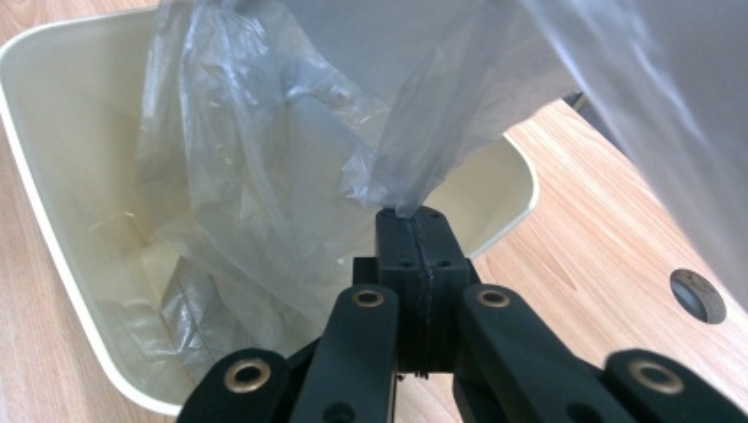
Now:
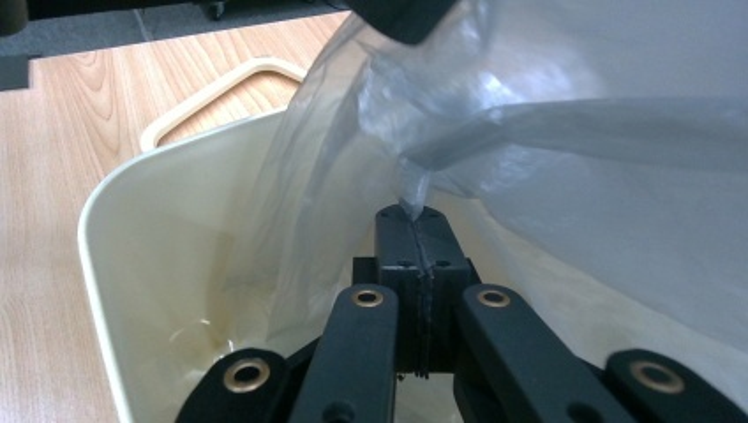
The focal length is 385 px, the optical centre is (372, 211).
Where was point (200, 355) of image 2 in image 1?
[130, 252]
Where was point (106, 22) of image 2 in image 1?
out of view
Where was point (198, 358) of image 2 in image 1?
[128, 256]
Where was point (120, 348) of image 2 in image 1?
[29, 152]
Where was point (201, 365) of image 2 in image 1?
[129, 260]
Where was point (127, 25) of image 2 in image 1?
out of view
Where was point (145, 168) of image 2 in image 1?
[55, 37]
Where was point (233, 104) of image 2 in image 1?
hidden
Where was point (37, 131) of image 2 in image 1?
out of view
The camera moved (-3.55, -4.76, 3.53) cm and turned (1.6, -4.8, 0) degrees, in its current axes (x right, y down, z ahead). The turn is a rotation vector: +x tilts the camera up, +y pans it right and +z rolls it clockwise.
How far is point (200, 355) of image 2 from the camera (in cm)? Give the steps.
Same point in image 1: (130, 252)
Lens distortion: small
With the camera's turn undone = (130, 252) rotated by (-1.6, 4.8, 0) degrees = (172, 261)
Shift in y = 261 - 355 = -94 px
Pixels from centre = 261 - 211 = 50 px
Depth = (focal length * move down - pixels from centre * move ahead) / shift = (385 * (-4.76) - 50 * 3.53) / (-94) = (-1832.6 - 176.5) / (-94) = -2009.1 / (-94) = 21.4 cm
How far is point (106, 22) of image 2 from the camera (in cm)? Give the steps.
Same point in image 1: out of view, so can't triangulate
Estimated depth: about 122.9 cm
